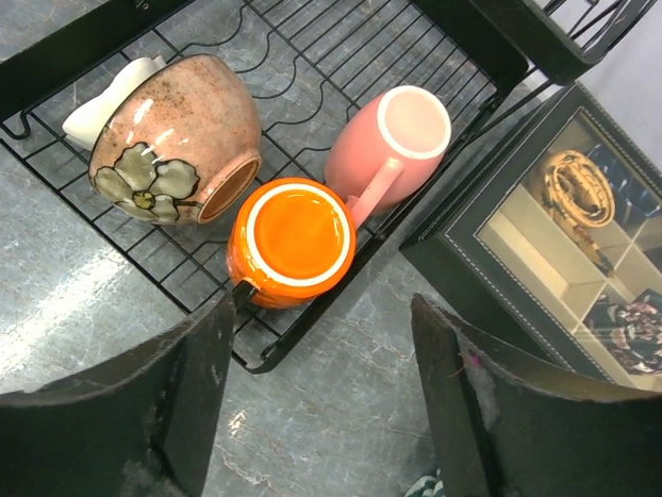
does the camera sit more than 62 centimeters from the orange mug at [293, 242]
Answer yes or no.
No.
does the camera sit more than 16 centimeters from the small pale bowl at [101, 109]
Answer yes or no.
Yes.
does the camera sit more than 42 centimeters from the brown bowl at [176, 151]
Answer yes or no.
No.
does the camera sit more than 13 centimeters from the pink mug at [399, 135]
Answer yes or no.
Yes.
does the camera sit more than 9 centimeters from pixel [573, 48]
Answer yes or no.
Yes.
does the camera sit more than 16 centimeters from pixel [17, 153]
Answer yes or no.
Yes.
